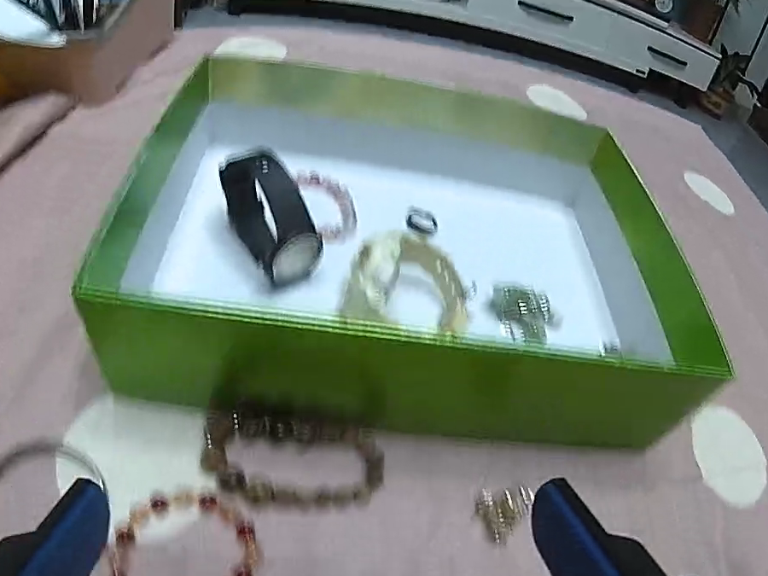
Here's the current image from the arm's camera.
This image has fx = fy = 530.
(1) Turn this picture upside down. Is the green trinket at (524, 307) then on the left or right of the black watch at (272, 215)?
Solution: left
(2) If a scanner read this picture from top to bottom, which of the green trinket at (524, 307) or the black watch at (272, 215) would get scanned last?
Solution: the green trinket
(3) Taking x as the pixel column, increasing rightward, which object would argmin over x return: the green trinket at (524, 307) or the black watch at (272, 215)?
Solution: the black watch
